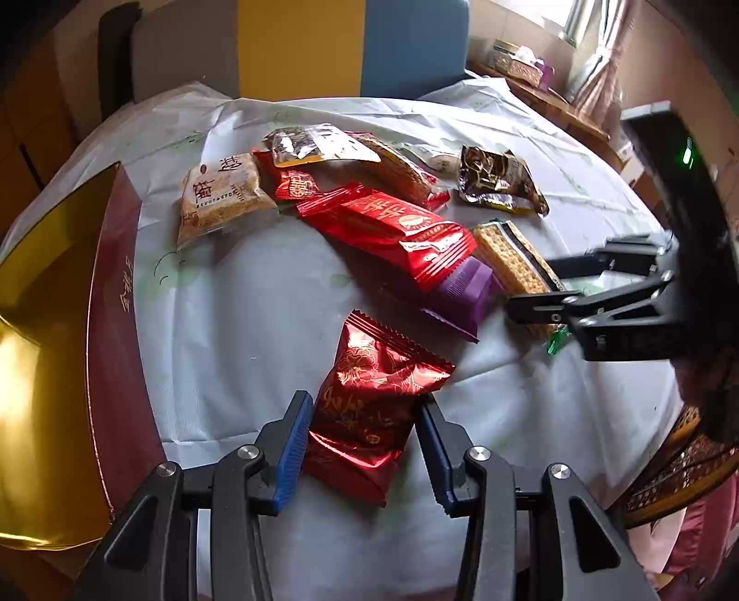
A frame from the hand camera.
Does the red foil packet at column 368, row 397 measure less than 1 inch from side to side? no
